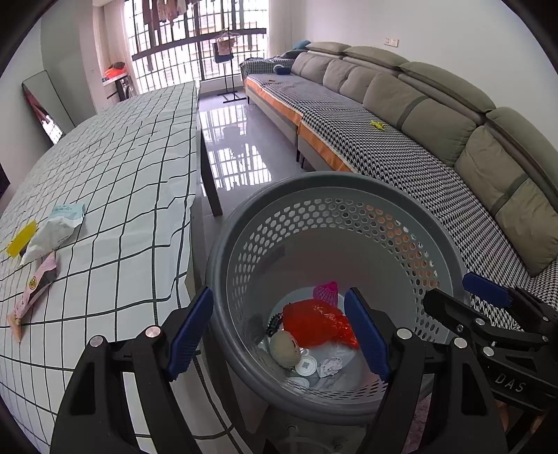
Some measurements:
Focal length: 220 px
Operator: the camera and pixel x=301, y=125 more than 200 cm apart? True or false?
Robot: false
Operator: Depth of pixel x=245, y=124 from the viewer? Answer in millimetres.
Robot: 2030 mm
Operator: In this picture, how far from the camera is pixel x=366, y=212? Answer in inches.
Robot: 10.7 in
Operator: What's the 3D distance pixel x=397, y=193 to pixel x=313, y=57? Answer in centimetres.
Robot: 241.2 cm
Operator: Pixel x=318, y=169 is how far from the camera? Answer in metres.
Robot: 1.143 m
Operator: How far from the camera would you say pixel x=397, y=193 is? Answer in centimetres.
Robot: 23.2 cm
